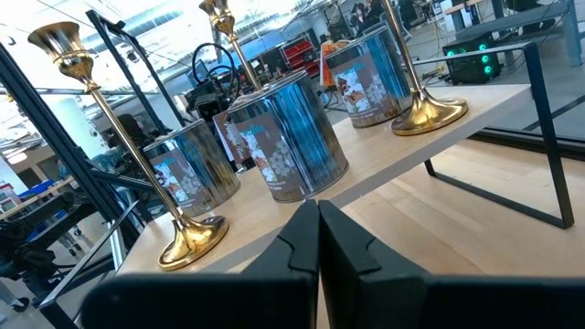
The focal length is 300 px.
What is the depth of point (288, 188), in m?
0.237
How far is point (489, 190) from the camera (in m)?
0.371
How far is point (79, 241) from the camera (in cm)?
432.3
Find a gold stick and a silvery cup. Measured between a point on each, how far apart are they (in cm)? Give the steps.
Gold stick: pixel (126, 137), depth ≈ 22.7 cm
Silvery cup: pixel (292, 137), depth ≈ 22.2 cm
Offset in the image plane ≈ 12.8 cm
Depth offset = 22.7 − 22.2 = 0.5 cm
Distance = √(offset in the image plane² + depth offset²) = √(12.8² + 0.5²) = 12.8 cm
